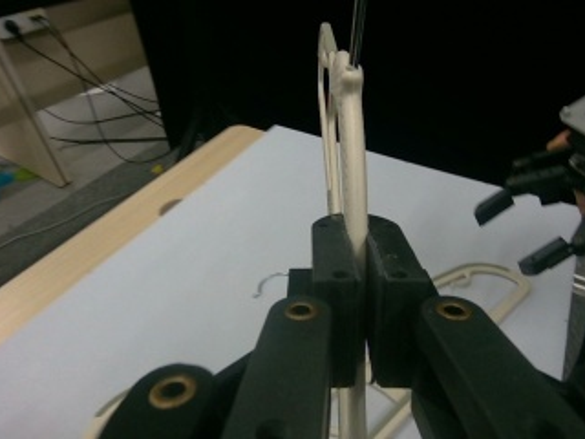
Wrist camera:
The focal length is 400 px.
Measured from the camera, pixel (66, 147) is 5.8 ft away.
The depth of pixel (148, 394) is 0.2 ft.
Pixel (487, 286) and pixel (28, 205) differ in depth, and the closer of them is pixel (487, 286).
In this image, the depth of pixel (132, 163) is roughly 5.5 ft.
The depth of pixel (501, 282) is 1.4 ft.
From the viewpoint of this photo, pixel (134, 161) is 5.5 ft away.
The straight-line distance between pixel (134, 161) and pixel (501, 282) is 5.1 ft.
